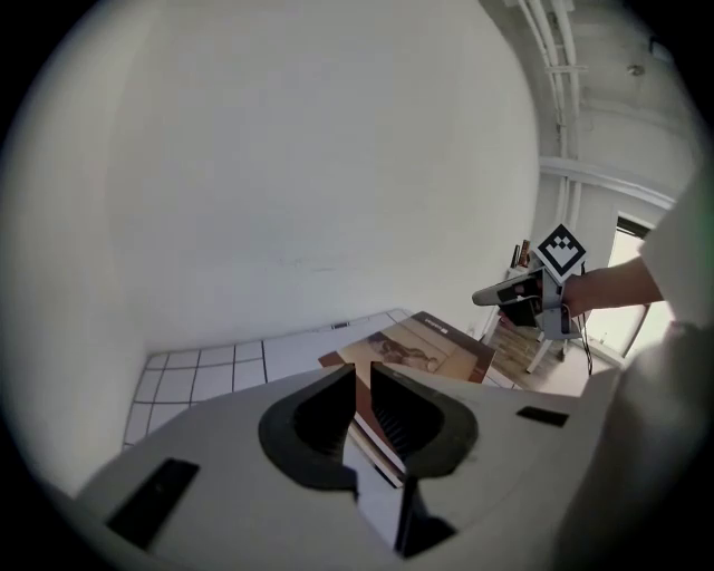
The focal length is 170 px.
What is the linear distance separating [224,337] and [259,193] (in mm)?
250

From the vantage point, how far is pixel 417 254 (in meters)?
0.427

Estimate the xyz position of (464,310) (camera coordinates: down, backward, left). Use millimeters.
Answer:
(143, -787, -546)

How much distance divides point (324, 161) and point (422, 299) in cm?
45.4

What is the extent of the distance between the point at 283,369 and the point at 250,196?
266mm

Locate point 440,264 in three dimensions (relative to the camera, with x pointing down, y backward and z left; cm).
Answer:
(-5.8, -50.1, -25.5)

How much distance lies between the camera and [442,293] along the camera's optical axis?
577 millimetres

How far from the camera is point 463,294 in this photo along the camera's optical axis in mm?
703

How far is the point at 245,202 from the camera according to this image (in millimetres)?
202

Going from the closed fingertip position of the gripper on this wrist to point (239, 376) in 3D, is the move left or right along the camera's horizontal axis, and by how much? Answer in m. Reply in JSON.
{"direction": "left", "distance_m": 0.189}

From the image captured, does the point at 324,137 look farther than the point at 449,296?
No

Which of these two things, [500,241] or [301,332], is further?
[500,241]

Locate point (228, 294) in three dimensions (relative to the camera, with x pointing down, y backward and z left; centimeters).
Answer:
(1.9, -23.2, 21.2)

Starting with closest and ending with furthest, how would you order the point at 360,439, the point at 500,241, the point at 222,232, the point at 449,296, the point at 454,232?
the point at 360,439
the point at 222,232
the point at 454,232
the point at 449,296
the point at 500,241

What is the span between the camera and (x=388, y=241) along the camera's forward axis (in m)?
0.362

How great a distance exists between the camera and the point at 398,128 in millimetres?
265

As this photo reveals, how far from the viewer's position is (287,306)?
294mm

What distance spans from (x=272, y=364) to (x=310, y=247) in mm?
206

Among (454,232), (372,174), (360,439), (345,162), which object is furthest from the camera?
(454,232)

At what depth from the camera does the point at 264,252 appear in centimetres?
24.3

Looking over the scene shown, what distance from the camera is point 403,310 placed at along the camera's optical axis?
455 millimetres

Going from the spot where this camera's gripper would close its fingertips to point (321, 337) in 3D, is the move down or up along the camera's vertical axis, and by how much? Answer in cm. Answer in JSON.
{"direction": "down", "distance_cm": 5.4}

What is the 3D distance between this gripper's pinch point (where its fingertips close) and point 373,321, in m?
0.287

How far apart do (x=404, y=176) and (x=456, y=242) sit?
0.317 meters

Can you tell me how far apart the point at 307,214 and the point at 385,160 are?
0.188 meters

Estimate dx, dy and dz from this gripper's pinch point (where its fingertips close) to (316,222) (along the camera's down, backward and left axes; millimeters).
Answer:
(-155, -158, 80)

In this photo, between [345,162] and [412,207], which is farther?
[412,207]
